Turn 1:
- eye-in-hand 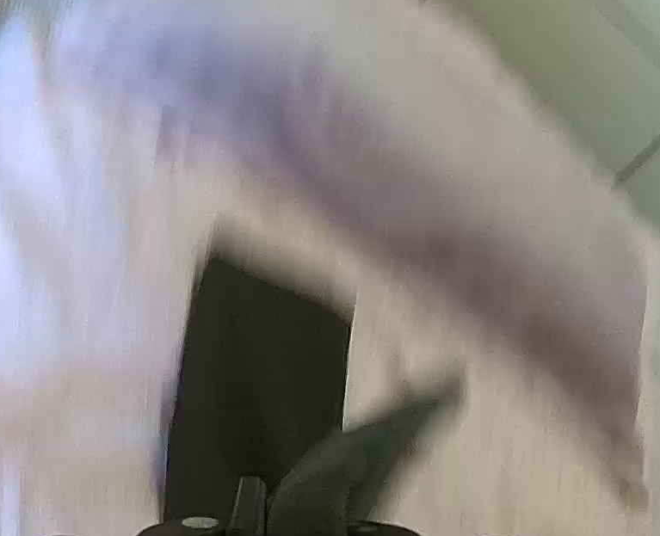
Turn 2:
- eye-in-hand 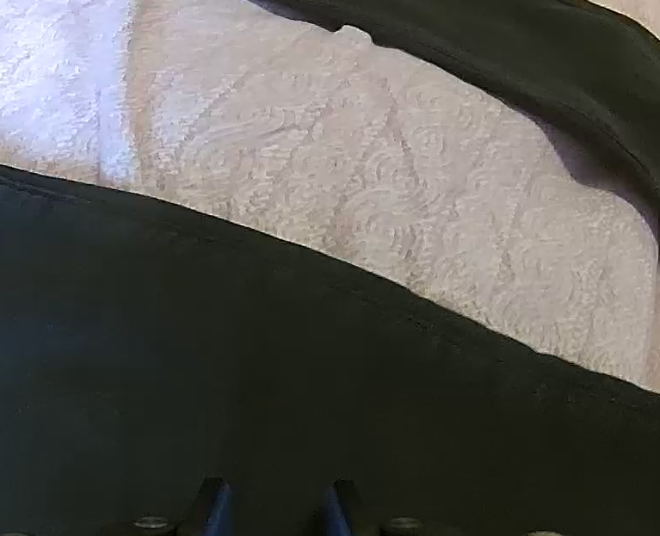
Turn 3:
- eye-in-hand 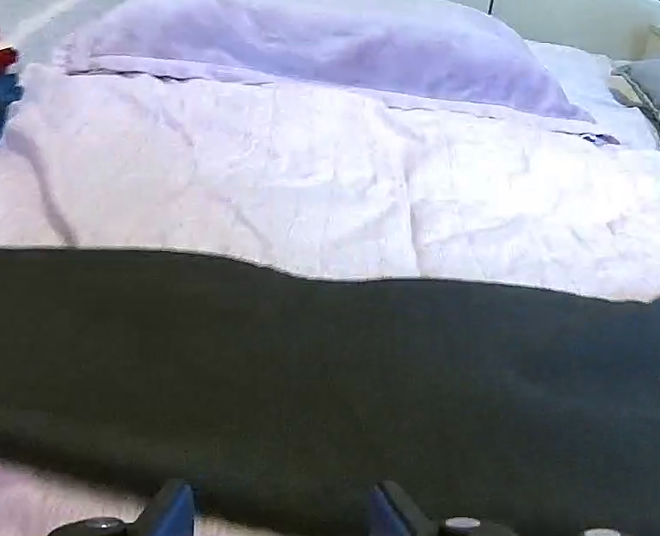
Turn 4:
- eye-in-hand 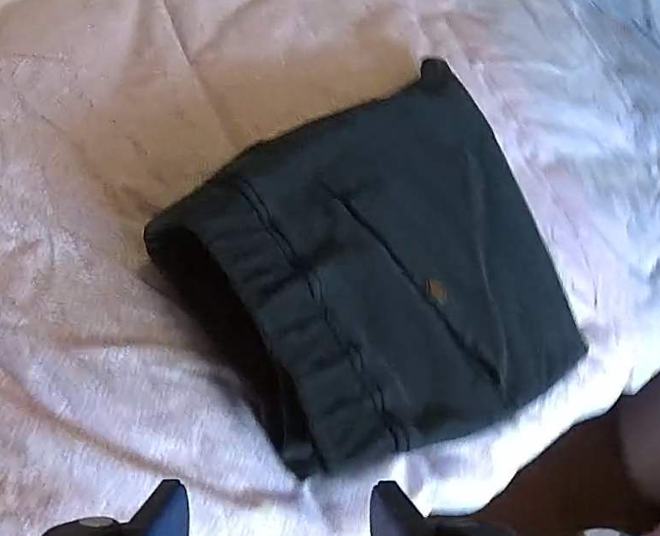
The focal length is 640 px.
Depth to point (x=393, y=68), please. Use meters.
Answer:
The z-distance from the camera to point (x=393, y=68) is 0.577 m.
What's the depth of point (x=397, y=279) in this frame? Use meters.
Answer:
The camera is separated from point (x=397, y=279) by 0.373 m.
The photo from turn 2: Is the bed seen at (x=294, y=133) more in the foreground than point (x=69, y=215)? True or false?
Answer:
false
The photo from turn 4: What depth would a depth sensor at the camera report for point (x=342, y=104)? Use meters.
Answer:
Point (x=342, y=104) sits 0.521 m from the camera.
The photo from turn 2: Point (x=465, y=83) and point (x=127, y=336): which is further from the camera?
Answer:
Of point (x=465, y=83) and point (x=127, y=336), the one with the larger depth is point (x=465, y=83).
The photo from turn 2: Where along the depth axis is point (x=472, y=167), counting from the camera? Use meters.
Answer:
The z-distance from the camera to point (x=472, y=167) is 0.268 m.
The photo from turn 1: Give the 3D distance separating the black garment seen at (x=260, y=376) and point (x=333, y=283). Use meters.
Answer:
The direct distance between the black garment seen at (x=260, y=376) and point (x=333, y=283) works out to 0.136 m.
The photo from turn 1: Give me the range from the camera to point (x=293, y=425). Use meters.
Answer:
In camera coordinates, point (x=293, y=425) has a depth of 0.457 m.
